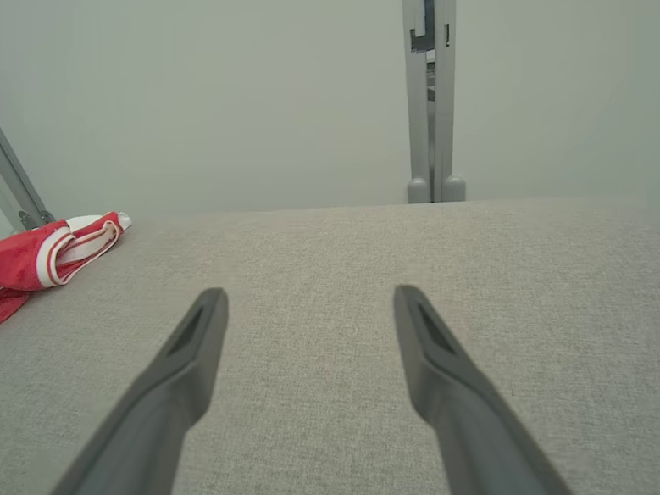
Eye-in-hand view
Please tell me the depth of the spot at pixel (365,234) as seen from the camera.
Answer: 43.4 cm
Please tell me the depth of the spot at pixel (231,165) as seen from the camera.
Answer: 89.8 cm
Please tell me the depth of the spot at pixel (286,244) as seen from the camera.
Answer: 43.8 cm
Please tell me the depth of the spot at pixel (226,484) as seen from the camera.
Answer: 23.0 cm
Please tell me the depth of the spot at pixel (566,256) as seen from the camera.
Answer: 35.5 cm
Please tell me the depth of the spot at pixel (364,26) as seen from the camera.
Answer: 71.8 cm
